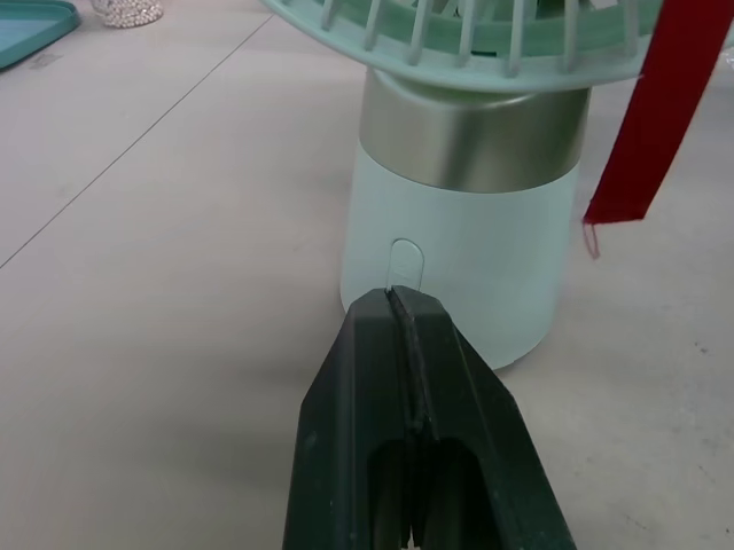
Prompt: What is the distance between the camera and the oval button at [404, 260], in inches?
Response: 4.7 inches

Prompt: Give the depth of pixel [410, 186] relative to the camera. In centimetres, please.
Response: 11.1 centimetres

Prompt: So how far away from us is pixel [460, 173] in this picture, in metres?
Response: 0.105 metres

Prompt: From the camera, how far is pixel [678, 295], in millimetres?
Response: 168 millimetres

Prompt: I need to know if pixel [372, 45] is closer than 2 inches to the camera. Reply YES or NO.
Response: NO

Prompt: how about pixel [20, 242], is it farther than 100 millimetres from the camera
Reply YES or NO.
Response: YES

